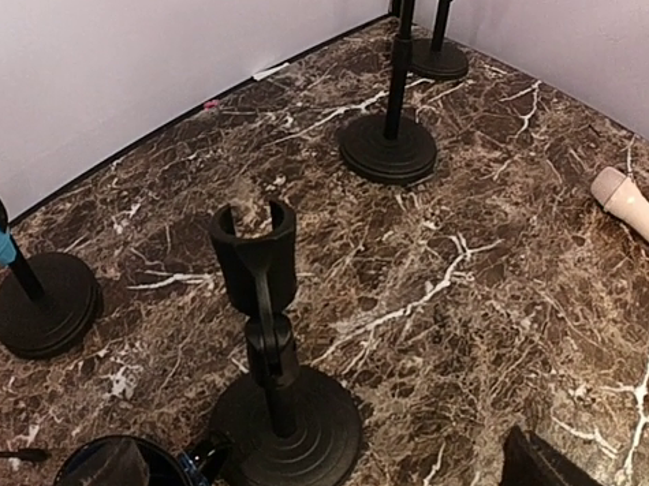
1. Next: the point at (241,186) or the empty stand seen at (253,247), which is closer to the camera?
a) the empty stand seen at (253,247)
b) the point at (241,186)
a
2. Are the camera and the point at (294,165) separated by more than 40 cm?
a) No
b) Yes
b
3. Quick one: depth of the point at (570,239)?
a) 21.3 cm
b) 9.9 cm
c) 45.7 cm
c
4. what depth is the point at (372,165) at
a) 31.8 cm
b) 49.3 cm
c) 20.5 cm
b
